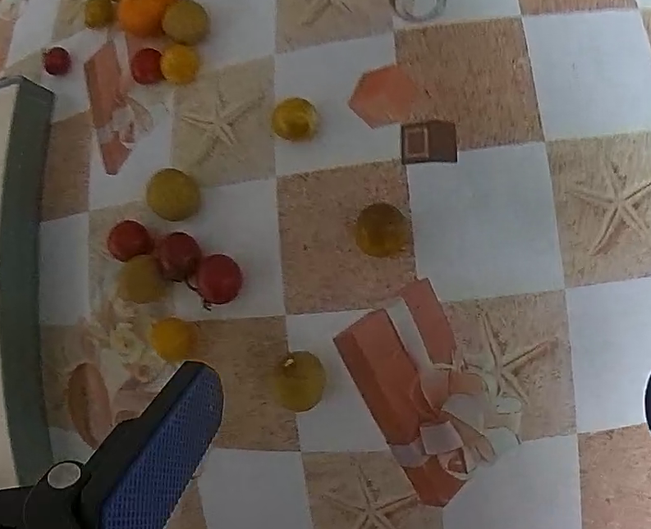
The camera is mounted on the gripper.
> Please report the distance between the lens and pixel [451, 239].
About 21.5 cm.
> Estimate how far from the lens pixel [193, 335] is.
About 25.2 cm.
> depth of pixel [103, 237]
About 27.6 cm.
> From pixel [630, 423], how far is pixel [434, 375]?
About 9.1 cm.
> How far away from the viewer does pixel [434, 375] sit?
About 21.4 cm.
